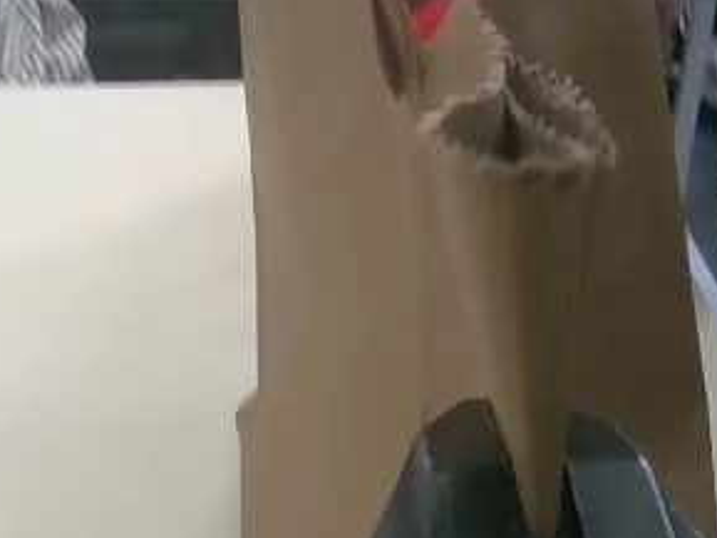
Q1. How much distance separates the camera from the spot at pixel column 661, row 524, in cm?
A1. It's about 6.8 centimetres away.

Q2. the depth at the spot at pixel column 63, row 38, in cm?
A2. Looks like 112.4 centimetres.

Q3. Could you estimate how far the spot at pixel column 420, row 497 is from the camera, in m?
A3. About 0.068 metres from the camera.

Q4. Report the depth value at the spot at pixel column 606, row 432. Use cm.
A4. About 7.5 centimetres from the camera.

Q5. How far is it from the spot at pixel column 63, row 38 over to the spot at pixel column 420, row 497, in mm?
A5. That's roughly 1140 millimetres.

